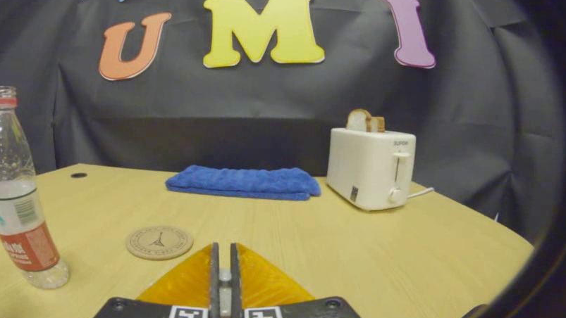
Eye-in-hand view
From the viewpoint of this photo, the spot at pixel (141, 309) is 5.5 cm away.
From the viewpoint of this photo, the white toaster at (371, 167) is 43.4 cm away.
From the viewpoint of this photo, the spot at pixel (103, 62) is 60.6 cm away.
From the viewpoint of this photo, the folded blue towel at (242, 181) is 56.9 cm away.
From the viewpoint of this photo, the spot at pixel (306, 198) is 51.4 cm away.
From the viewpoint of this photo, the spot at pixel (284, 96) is 65.1 cm away.
